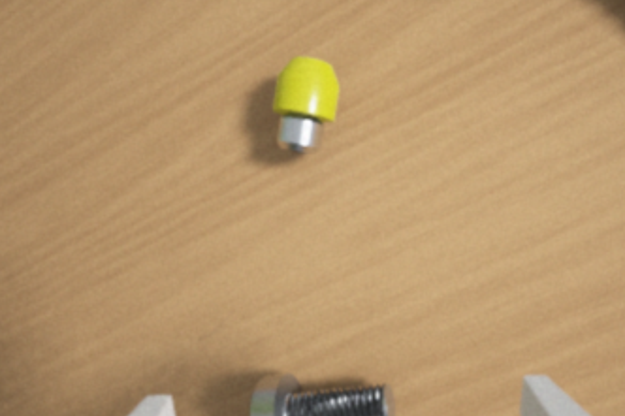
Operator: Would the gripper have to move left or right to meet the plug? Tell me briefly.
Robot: Left!
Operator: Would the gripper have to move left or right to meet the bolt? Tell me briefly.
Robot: Left!
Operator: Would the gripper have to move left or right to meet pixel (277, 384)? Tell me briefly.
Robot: Left!
